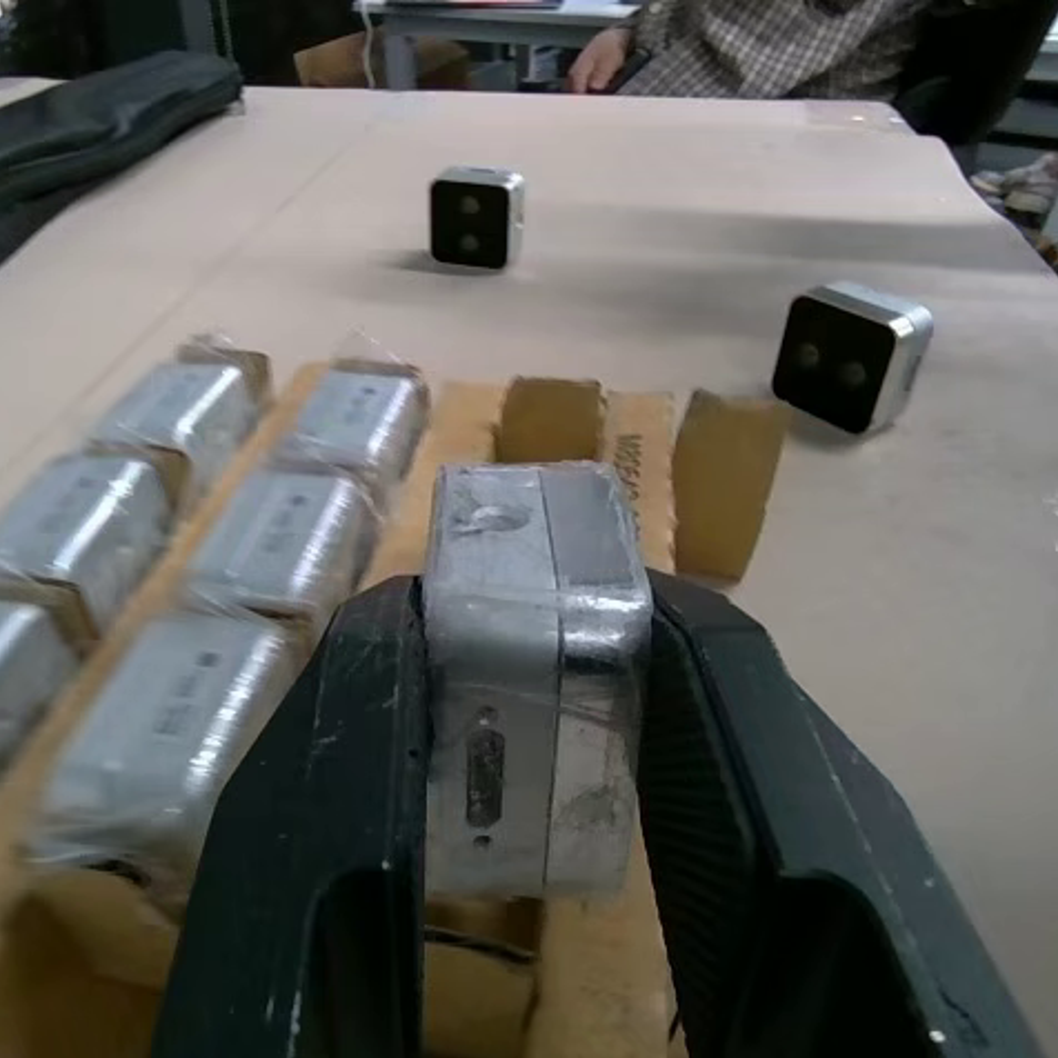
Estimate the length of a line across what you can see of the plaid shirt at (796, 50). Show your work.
Actual size ≈ 30.7 cm
Opposite edges: (641, 50), (910, 50)
Size in pixels = 910 − 641 = 269 px
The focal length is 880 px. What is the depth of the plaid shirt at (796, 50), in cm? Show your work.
Distance from the camera = focal length × actual size ÷ size in pixels = 880 × 30.7 ÷ 269 = 100.4 cm
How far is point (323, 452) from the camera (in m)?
0.185
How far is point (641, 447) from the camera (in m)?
0.206
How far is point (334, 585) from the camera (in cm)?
15.8
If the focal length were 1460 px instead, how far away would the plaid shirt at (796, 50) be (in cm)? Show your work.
Distance from the camera = focal length × actual size ÷ size in pixels = 1460 × 30.7 ÷ 269 = 166.6 cm
